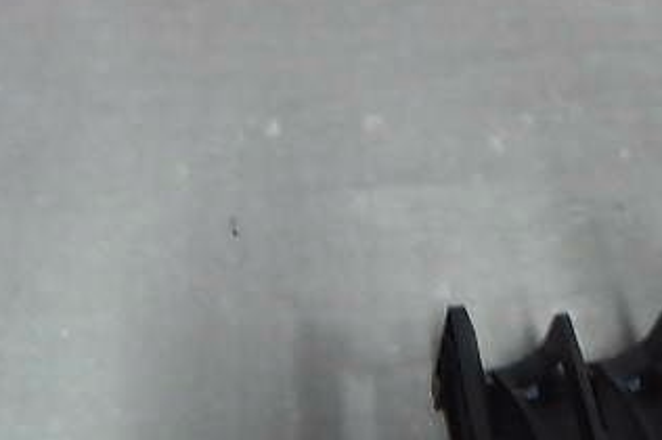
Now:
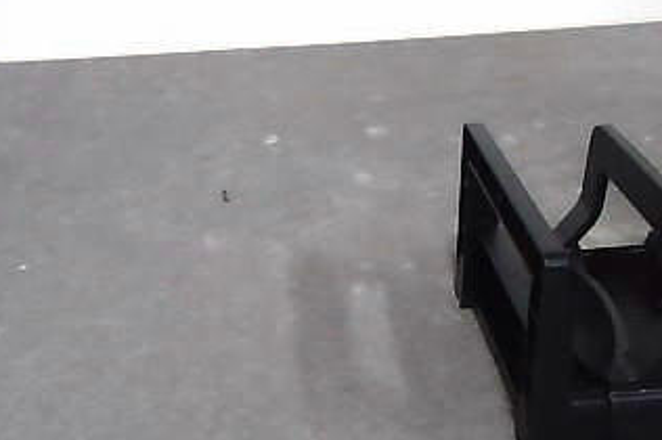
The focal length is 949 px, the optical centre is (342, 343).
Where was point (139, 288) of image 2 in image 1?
[168, 367]
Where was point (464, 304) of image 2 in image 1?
[437, 407]
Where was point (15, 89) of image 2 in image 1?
[11, 13]
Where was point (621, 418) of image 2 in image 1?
out of view
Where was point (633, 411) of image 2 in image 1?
out of view
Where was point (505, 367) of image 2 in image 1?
out of view
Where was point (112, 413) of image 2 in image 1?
out of view
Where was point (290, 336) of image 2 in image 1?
out of view
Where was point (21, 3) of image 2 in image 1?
out of view
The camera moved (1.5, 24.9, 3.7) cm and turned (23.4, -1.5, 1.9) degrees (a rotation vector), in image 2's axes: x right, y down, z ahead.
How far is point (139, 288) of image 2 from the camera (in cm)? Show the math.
In image 1: (168, 367)
Lens distortion: small
With the camera's turn undone = (168, 367) rotated by (-23.4, 1.5, -1.9) degrees = (185, 788)
Disparity in y = 788 − 288 = 500 px
Pixels from centre = 788 − 343 = 445 px
Depth = (focal length × move down − pixels from centre × move ahead) ÷ disparity = (949 × 24.9 − 445 × 3.7) ÷ 500 = (23630.1 − 1646.5) ÷ 500 = 21983.6 ÷ 500 = 44.0 cm
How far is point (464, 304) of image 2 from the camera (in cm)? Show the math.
In image 1: (437, 407)
Lens distortion: small
With the camera's turn undone = (437, 407) rotated by (-23.4, 1.5, -1.9) degrees = (485, 829)
Disparity in y = 829 − 304 = 525 px
Pixels from centre = 829 − 343 = 486 px
Depth = (focal length × move down − pixels from centre × move ahead) ÷ disparity = (949 × 24.9 − 486 × 3.7) ÷ 525 = (23630.1 − 1798.2) ÷ 525 = 21831.9 ÷ 525 = 41.6 cm
